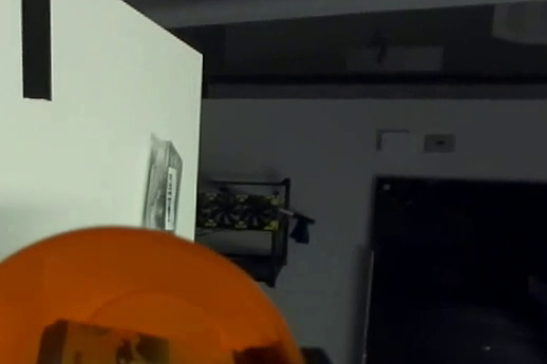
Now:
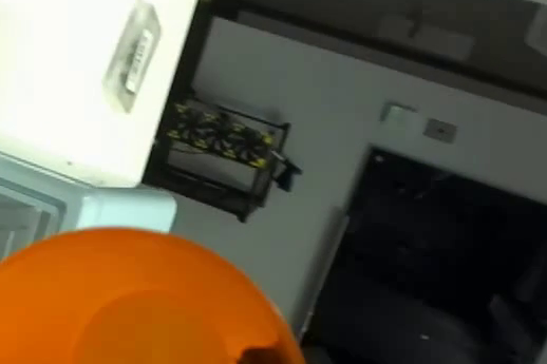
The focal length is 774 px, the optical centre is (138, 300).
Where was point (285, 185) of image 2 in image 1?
[302, 238]
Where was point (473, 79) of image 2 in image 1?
[455, 86]
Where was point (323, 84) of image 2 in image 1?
[310, 132]
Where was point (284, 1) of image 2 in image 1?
[248, 65]
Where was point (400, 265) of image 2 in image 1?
[441, 283]
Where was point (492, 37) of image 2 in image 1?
[460, 41]
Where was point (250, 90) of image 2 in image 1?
[241, 156]
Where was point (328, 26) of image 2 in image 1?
[298, 76]
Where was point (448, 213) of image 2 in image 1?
[472, 220]
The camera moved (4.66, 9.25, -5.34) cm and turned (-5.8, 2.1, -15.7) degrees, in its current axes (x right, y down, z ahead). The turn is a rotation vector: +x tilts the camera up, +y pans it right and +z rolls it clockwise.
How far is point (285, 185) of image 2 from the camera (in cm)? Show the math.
In image 1: (302, 238)
Lens distortion: small
Corrected for the turn = (302, 238) rotated by (5.8, -2.1, 15.7) degrees = (296, 203)
Shift in y = 203 - 185 = 18 px
Pixels from centre = 203 - 300 = -97 px
Depth = (focal length * move down - pixels from centre * move ahead) / shift = (774 * 9.25 - (-97) * (-5.34)) / 18 = (7159.5 - 517.98) / 18 = 6641.52 / 18 = 369.0 cm
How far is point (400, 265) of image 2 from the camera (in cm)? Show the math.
In image 1: (441, 283)
Lens distortion: small
Corrected for the turn = (441, 283) rotated by (5.8, -2.1, 15.7) degrees = (414, 284)
Shift in y = 284 - 265 = 19 px
Pixels from centre = 284 - 300 = -16 px
Depth = (focal length * move down - pixels from centre * move ahead) / shift = (774 * 9.25 - (-16) * (-5.34)) / 19 = (7159.5 - 85.44) / 19 = 7074.06 / 19 = 372.3 cm
